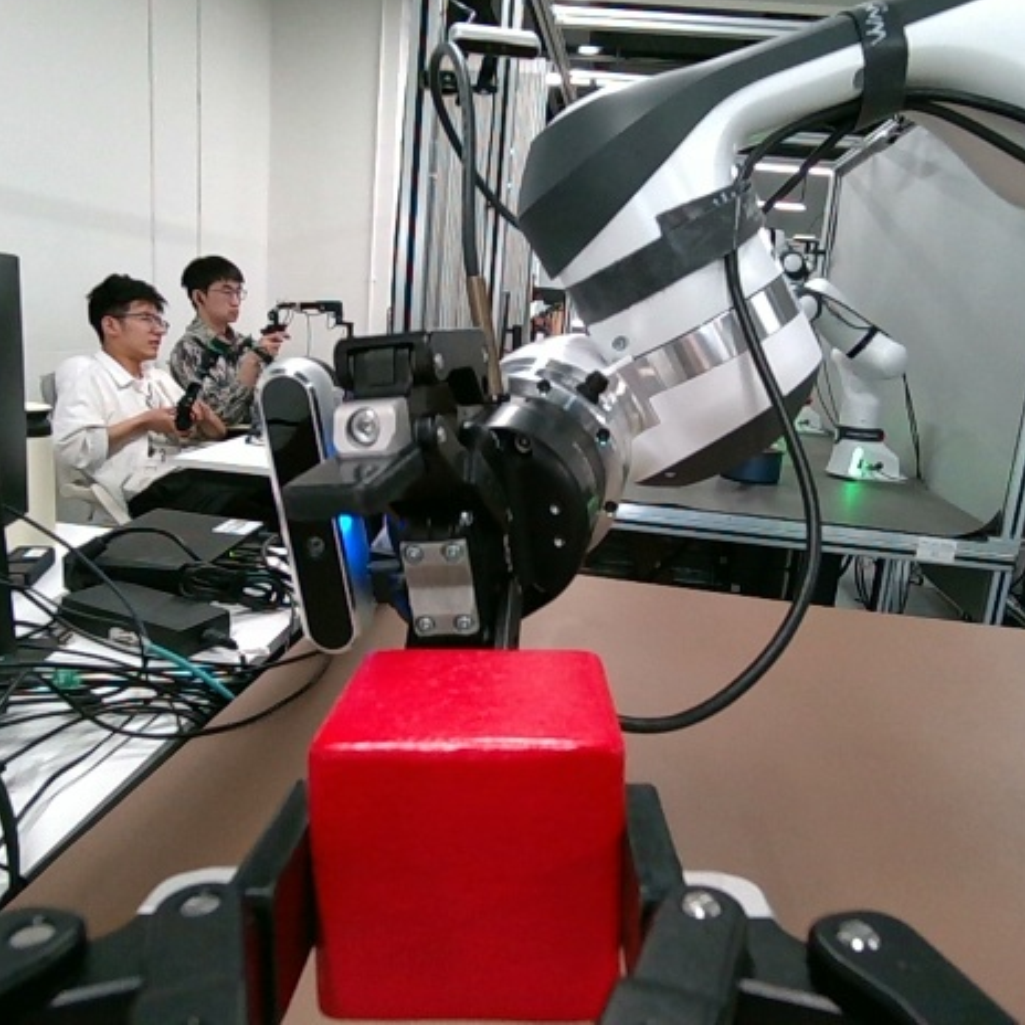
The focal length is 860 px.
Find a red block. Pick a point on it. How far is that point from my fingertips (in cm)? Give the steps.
Where the fingertips would meet: pixel (472, 828), depth: about 16.4 cm
Red block: pixel (467, 816), depth: about 13.5 cm
Ahead = object depth - fingertip depth = 13.5 - 16.4 = -2.9 cm
Right of the fingertips: about 0.1 cm
Down from the fingertips: about -1.3 cm
Distance = sqrt(ahead^2 + right^2 + down^2) = sqrt((-2.9)^2 + 0.1^2 + (-1.3)^2) = 3.2 cm
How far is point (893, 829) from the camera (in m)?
0.721
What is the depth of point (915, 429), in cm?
283.7
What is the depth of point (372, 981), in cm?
13.7
